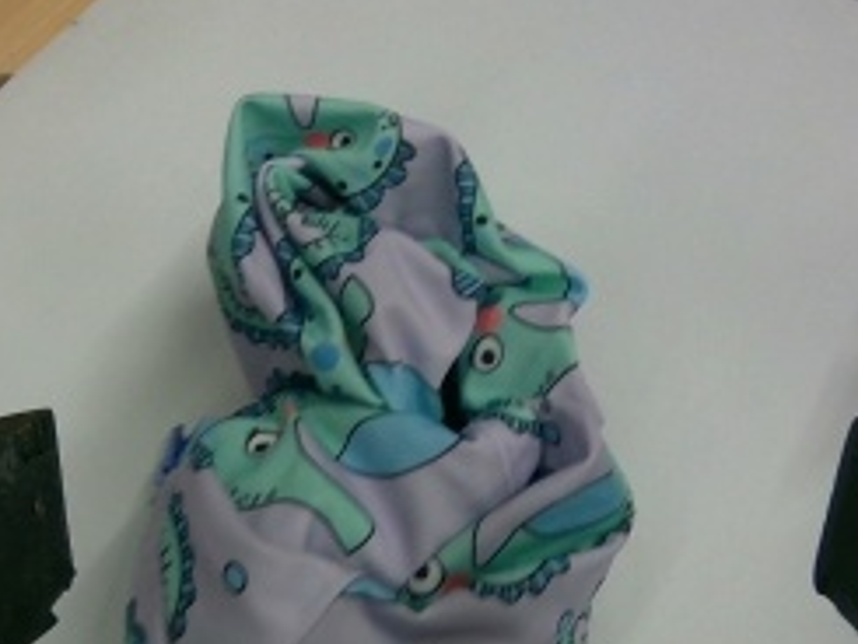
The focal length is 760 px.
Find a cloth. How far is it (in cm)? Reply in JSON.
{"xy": [393, 512], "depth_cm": 16.5}
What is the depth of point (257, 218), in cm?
19.0
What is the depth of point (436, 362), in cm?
17.6
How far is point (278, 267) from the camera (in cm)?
18.3
